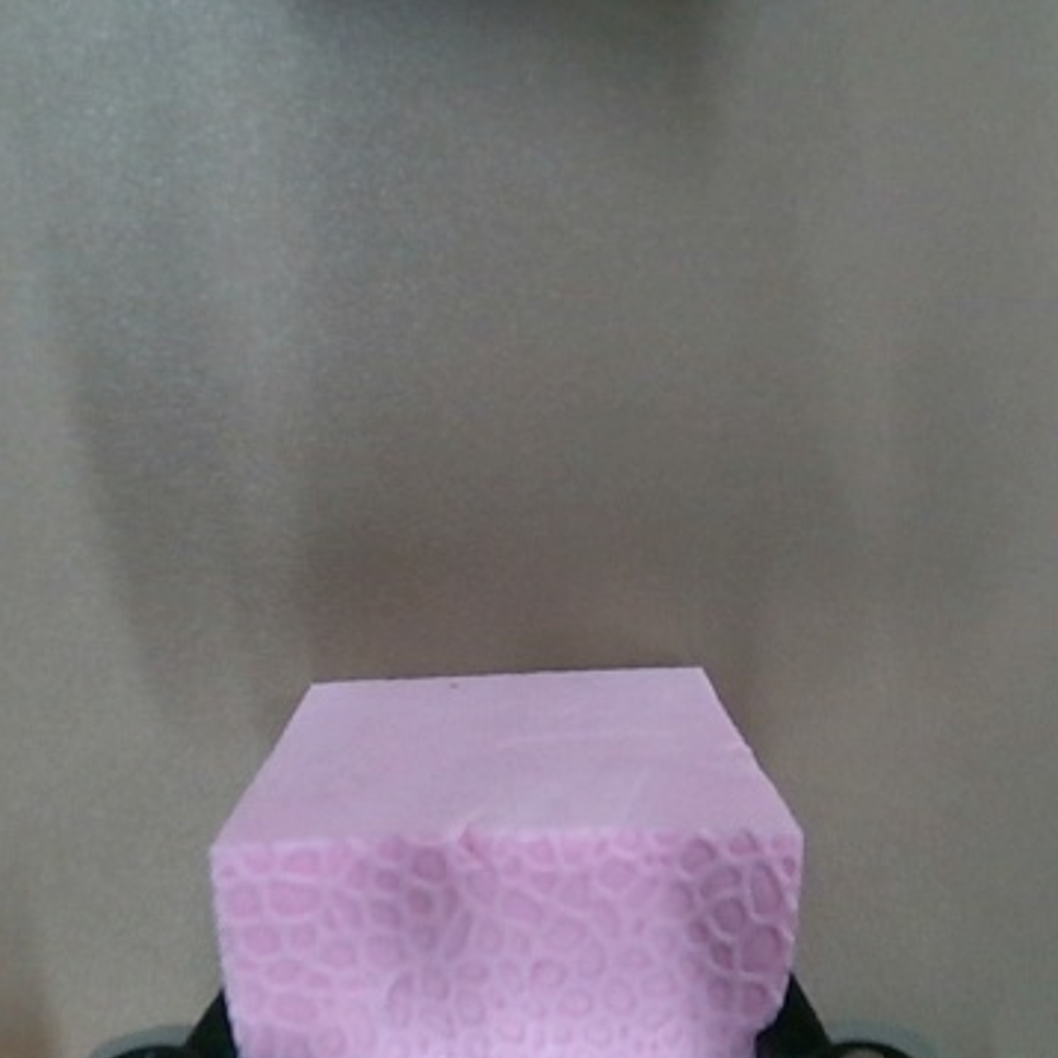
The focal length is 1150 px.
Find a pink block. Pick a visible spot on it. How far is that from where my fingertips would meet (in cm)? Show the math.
Where the fingertips would meet: pixel (519, 956), depth ≈ 16.4 cm
Pink block: pixel (506, 896), depth ≈ 11.8 cm
Forward = object depth - fingertip depth = 11.8 - 16.4 = -4.6 cm
Right of the fingertips ≈ 0.2 cm
Down from the fingertips ≈ -2.3 cm
Distance = √(forward² + right² + down²) = √((-4.6)² + 0.2² + (-2.3)²) = 5.1 cm
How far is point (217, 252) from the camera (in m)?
0.163
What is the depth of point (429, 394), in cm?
16.9
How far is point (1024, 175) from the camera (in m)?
0.172
